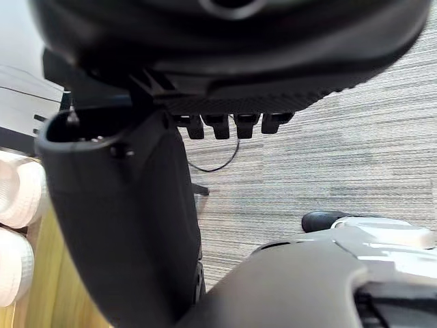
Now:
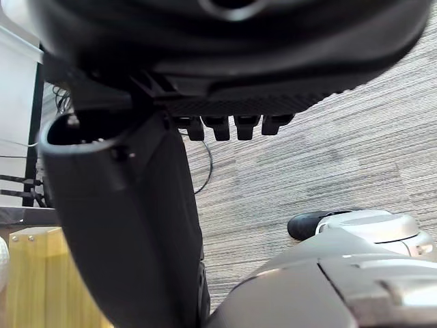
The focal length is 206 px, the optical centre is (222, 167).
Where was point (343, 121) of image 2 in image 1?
[387, 126]
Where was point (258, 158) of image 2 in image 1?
[287, 147]
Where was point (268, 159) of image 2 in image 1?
[297, 150]
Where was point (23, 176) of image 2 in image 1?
hidden
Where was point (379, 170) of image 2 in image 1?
[412, 184]
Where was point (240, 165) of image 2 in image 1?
[267, 151]
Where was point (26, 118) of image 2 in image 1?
hidden
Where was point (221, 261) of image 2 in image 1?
[229, 238]
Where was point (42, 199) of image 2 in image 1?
hidden
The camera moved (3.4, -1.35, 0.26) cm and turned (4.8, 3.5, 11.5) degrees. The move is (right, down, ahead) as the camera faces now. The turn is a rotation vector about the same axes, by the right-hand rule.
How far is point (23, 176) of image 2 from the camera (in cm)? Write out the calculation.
Same point in image 1: hidden, so can't triangulate
Depth by eye: about 101.4 cm
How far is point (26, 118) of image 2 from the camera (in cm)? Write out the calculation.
Same point in image 1: hidden, so can't triangulate
Depth by eye: about 110.6 cm
